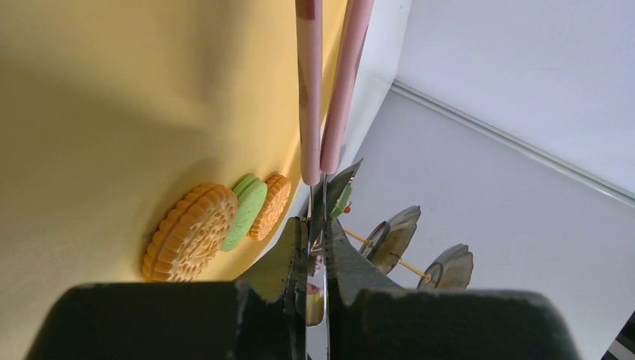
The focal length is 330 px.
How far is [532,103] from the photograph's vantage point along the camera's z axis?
69.0 cm

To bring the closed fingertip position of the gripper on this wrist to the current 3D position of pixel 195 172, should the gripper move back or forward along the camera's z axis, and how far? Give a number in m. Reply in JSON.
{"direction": "back", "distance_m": 0.025}

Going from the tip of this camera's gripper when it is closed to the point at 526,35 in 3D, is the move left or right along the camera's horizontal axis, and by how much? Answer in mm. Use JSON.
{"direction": "right", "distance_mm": 314}

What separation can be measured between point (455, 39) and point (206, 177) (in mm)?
612

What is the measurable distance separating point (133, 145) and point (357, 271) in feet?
0.220

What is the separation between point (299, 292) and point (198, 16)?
7.4 cm

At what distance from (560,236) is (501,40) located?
2.211ft

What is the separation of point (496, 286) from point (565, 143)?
434 mm

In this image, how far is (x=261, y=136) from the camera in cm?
17.0

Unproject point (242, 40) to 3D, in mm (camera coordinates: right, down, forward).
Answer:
(-27, -49, 111)

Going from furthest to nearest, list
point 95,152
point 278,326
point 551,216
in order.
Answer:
point 551,216 → point 95,152 → point 278,326

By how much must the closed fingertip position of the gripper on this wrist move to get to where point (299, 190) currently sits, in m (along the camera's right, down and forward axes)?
(-0.024, -0.010, 0.218)

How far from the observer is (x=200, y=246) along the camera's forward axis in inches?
5.12

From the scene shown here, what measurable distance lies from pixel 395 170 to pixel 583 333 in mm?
696

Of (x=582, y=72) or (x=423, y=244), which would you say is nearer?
(x=582, y=72)

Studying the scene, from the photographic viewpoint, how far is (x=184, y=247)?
4.70 inches

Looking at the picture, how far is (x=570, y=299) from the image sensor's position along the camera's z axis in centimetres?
91.3

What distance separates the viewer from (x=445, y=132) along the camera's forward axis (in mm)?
968

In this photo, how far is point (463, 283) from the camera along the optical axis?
480mm

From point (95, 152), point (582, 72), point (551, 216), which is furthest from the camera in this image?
point (551, 216)

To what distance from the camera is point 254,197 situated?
0.180 m

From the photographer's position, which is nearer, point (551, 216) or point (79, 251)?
point (79, 251)

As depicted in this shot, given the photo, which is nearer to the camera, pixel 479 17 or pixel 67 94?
pixel 67 94

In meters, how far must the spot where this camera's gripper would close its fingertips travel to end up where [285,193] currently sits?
0.087

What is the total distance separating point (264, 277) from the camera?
0.079 meters

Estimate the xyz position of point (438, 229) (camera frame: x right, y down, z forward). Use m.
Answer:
(0.344, 0.139, 0.961)

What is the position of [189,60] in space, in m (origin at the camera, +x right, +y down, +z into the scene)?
(-0.037, -0.034, 0.090)
